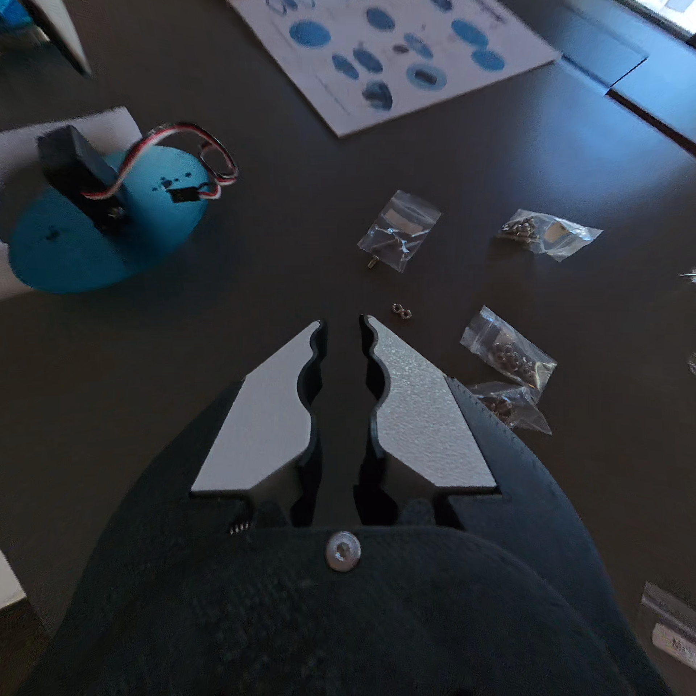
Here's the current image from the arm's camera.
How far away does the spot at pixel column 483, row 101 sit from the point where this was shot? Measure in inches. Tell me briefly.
The spot at pixel column 483, row 101 has a depth from the camera of 11.0 in.
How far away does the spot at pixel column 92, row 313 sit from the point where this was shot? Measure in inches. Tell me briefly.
The spot at pixel column 92, row 313 has a depth from the camera of 6.9 in.
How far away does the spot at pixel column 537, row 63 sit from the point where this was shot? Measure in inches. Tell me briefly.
The spot at pixel column 537, row 63 has a depth from the camera of 12.2 in.
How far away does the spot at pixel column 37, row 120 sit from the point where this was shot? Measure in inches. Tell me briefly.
The spot at pixel column 37, row 120 has a depth from the camera of 8.6 in.
